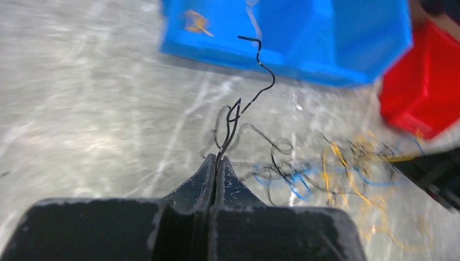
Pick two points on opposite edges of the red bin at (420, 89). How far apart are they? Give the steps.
True size ≈ 18.4 cm
Opposite edges: (419, 27), (419, 133)
Size in pixels = 133 − 27 = 106 px
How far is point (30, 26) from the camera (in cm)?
22.9
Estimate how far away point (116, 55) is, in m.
0.258
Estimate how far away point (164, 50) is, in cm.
24.6
